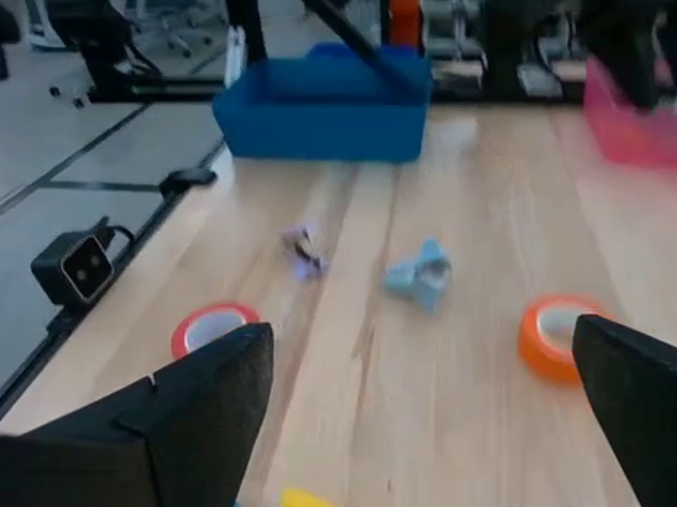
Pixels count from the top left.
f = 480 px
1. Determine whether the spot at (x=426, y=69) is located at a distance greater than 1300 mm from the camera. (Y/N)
N
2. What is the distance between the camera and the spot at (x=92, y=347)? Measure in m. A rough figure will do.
0.37 m
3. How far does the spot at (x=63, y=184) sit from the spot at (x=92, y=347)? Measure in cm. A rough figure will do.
231 cm
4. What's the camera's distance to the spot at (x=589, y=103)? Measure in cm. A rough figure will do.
59 cm
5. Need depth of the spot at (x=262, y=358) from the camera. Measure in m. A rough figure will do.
0.10 m
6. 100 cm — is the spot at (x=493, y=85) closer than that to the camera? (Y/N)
Y
